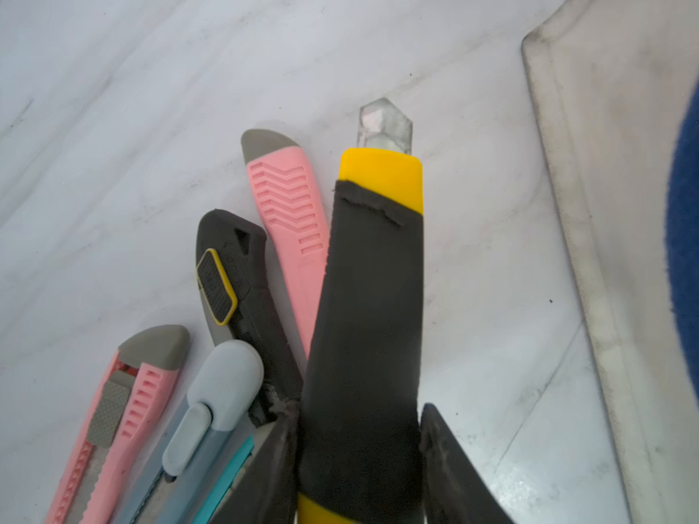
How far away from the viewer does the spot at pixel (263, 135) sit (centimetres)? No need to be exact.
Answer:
16 centimetres.
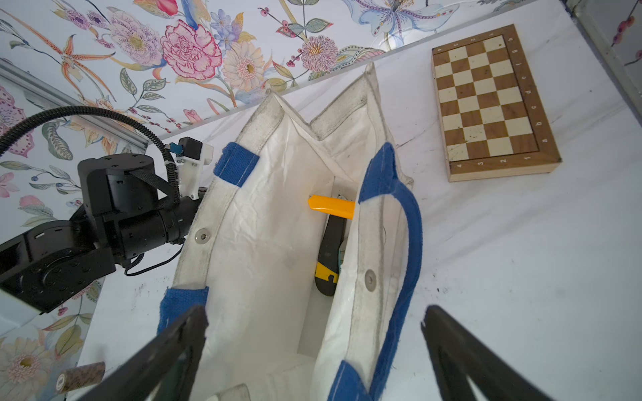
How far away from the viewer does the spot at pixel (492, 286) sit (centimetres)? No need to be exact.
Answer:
29 centimetres.
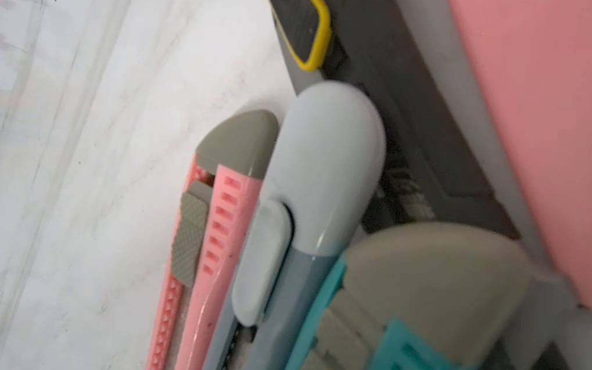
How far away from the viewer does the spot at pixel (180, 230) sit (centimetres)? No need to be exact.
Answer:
14 centimetres.
